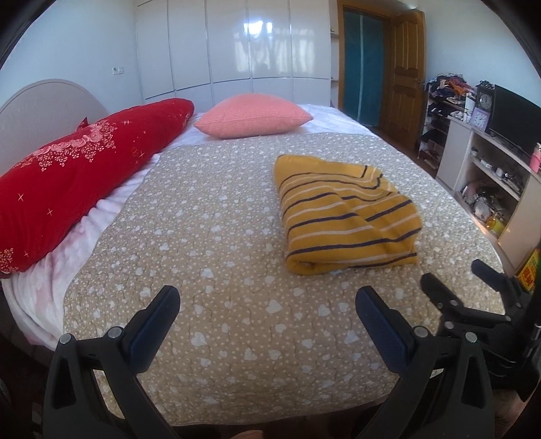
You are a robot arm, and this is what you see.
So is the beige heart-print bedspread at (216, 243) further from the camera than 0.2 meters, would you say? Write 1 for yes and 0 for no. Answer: 1
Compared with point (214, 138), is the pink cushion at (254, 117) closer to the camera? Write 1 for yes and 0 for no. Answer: 1
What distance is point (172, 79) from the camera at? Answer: 1.716 meters
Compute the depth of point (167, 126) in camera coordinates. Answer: 0.741 meters
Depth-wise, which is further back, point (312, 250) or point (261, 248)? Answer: Point (261, 248)
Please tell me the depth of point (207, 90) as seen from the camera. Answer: 1.858 meters
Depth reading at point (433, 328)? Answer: 0.194 meters
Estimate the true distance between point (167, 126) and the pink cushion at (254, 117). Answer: 0.394 meters
